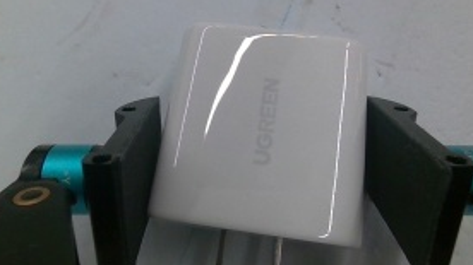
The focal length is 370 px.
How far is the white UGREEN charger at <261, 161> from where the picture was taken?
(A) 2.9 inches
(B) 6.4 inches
A
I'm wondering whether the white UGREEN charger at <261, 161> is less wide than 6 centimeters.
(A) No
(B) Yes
B
